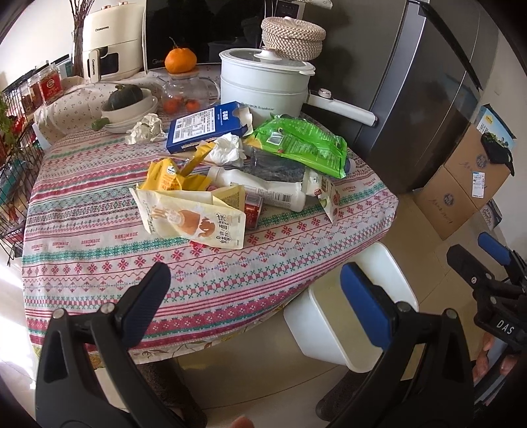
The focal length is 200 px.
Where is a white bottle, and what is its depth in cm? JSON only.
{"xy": [277, 194], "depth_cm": 30.5}
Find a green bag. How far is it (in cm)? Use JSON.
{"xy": [293, 139], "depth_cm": 35.5}
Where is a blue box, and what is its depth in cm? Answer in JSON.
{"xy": [233, 118], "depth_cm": 37.5}
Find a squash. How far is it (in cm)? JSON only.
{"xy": [127, 95], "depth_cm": 37.7}
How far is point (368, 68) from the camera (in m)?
0.421
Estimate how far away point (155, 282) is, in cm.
8.9
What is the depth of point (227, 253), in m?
0.279
